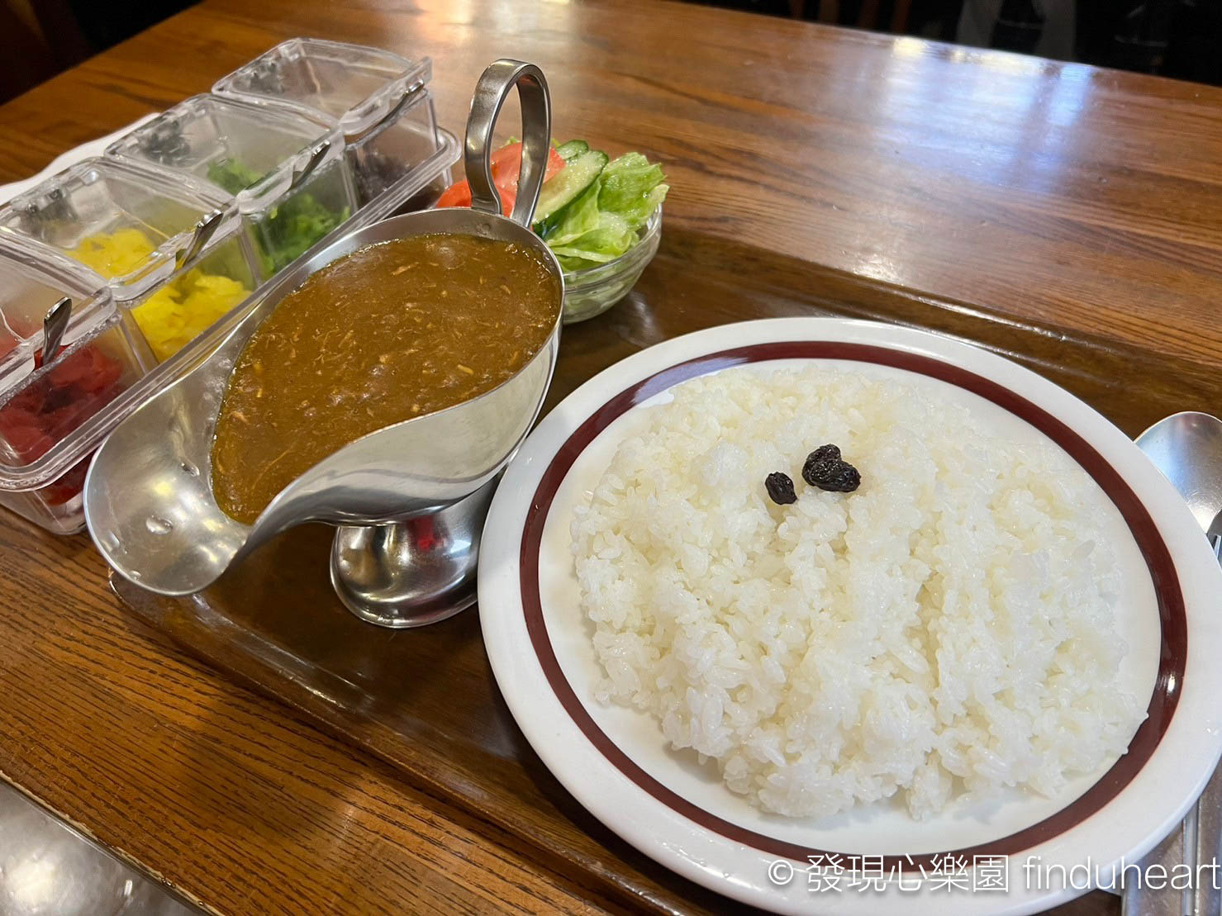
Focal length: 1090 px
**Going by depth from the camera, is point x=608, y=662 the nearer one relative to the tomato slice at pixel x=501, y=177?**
Yes

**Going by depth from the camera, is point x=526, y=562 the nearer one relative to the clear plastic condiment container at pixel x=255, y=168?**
Yes

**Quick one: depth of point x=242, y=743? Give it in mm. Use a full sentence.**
Relative to the camera, point x=242, y=743 sits at a depth of 334mm.

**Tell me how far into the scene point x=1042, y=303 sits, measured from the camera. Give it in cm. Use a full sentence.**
From the viewpoint of this photo, point x=1042, y=303 is 45.4cm away.

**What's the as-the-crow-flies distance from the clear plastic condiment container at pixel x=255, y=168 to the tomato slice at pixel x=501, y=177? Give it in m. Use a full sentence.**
The segment joining the clear plastic condiment container at pixel x=255, y=168 and the tomato slice at pixel x=501, y=177 has a length of 0.112m.

